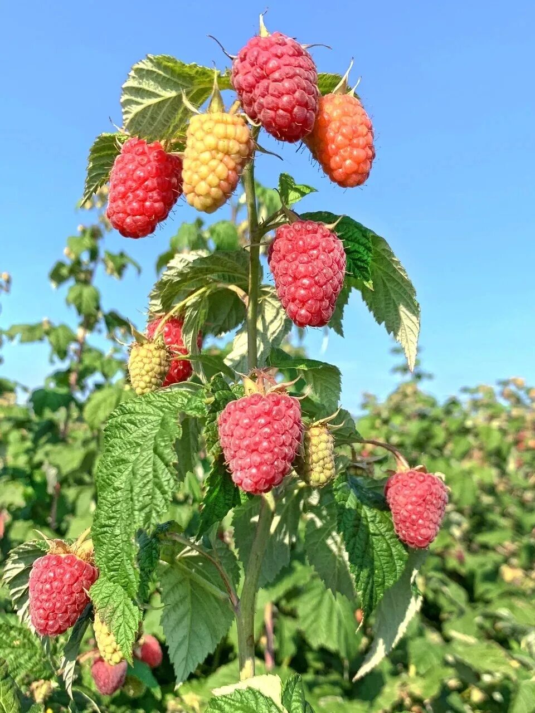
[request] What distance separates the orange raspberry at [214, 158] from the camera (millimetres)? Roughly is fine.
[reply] Seen from the camera, the orange raspberry at [214, 158] lies at a depth of 247 mm.
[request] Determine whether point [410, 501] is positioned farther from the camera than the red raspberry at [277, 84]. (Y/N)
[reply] Y.
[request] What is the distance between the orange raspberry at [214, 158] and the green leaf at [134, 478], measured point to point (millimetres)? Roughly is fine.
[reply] Between the orange raspberry at [214, 158] and the green leaf at [134, 478], the distance is 84 mm.
